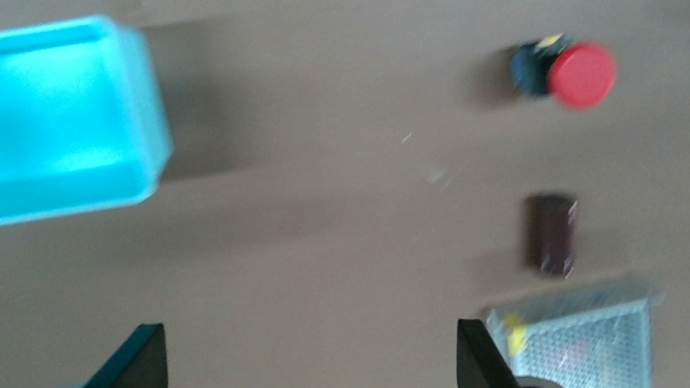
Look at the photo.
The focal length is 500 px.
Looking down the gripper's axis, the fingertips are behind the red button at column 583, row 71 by 13.7 cm.
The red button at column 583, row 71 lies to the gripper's right.
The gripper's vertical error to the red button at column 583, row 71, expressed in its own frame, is 9.5 cm up.
